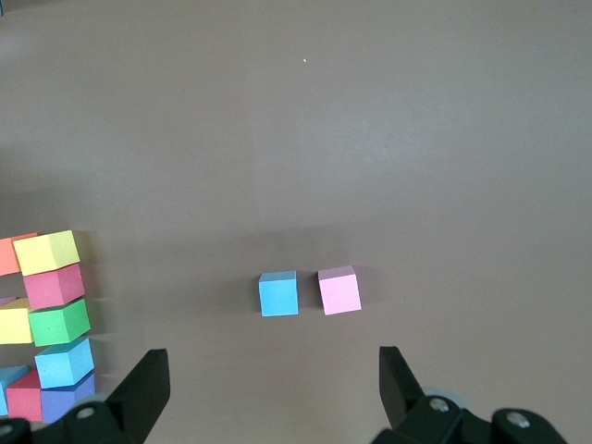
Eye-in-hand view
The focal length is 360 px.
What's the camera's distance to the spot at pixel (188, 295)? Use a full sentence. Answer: In this image, the depth of the spot at pixel (188, 295) is roughly 655mm.
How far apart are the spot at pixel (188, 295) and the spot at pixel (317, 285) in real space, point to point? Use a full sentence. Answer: The actual distance between the spot at pixel (188, 295) and the spot at pixel (317, 285) is close to 238mm.
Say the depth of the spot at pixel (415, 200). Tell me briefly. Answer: The spot at pixel (415, 200) sits 618mm from the camera.
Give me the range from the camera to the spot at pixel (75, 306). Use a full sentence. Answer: From the viewpoint of this photo, the spot at pixel (75, 306) is 633mm away.
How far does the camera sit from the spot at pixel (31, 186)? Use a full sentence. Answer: Measured from the camera, the spot at pixel (31, 186) is 642mm away.
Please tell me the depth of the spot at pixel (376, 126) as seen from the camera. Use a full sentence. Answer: From the lens, the spot at pixel (376, 126) is about 605mm away.
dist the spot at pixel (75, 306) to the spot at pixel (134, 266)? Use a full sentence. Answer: As the crow flies, the spot at pixel (75, 306) to the spot at pixel (134, 266) is 121mm.
